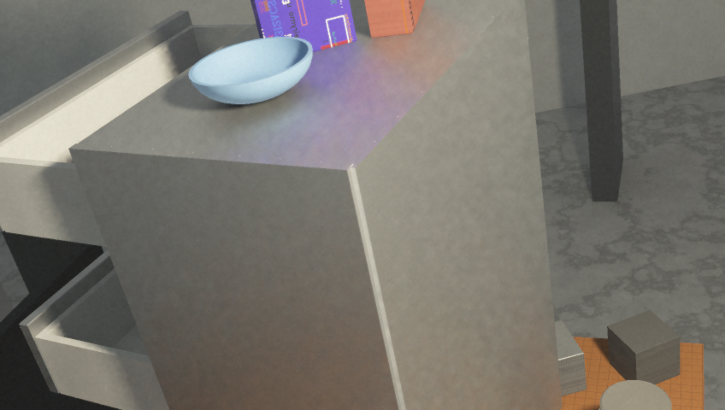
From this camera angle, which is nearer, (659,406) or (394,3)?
(394,3)

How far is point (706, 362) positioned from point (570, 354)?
4.053 feet

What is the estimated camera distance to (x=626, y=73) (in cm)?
337.6

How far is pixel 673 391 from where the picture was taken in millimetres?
1019

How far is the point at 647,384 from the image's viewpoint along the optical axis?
2.940 ft

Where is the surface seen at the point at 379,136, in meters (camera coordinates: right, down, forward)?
(0.011, -0.045, 0.577)

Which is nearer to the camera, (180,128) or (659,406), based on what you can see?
(180,128)

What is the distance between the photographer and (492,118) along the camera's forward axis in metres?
0.745

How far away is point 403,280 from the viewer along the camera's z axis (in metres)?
0.618

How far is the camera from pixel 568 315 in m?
2.337

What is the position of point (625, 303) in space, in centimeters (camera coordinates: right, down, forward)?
(69.6, 26.1, 233.6)

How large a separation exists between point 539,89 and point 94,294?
2.706 meters

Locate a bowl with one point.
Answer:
[252, 67]

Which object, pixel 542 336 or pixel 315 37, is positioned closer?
pixel 315 37

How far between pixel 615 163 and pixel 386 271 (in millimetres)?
2249

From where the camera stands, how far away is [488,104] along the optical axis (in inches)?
28.94

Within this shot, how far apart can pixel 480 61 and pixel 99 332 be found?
0.490m

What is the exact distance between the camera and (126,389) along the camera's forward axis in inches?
32.52
